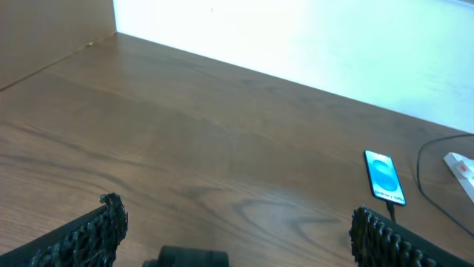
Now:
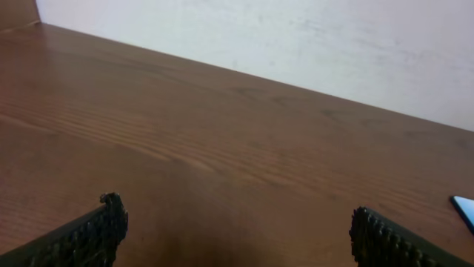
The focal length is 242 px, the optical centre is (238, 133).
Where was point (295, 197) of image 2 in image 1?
[267, 142]
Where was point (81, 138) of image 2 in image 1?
[157, 106]
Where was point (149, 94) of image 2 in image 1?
[189, 83]
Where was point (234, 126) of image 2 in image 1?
[238, 104]
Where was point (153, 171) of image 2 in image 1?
[194, 124]
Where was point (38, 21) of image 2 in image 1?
[115, 31]
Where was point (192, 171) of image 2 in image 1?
[214, 126]
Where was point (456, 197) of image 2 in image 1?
[366, 151]
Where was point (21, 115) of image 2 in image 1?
[126, 93]
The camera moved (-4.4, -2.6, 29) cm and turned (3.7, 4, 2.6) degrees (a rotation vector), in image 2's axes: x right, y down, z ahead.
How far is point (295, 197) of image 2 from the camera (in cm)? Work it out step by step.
Match in image 1: (267, 142)
Lens distortion: small
Without the rotation = (267, 142) rotated by (-3.7, -4, -2.6) degrees = (251, 157)
Disparity in x = 251 - 295 = -44 px
Pixels from centre = 251 - 238 = 13 px
Depth = (focal length * move right - pixels from centre * move ahead) / disparity = (242 * (-4.4) - 13 * 29) / (-44) = (-1064.8 - 377) / (-44) = -1441.8 / (-44) = 32.8 cm
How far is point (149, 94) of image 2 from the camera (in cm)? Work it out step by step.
Match in image 1: (189, 83)
Lens distortion: small
Without the rotation = (189, 83) rotated by (-3.7, -4, -2.6) degrees = (170, 101)
Disparity in x = 170 - 149 = 21 px
Pixels from centre = 170 - 238 = -68 px
Depth = (focal length * move right - pixels from centre * move ahead) / disparity = (242 * (-4.4) - (-68) * 29) / 21 = (-1064.8 - (-1972)) / 21 = 907.2 / 21 = 43.2 cm
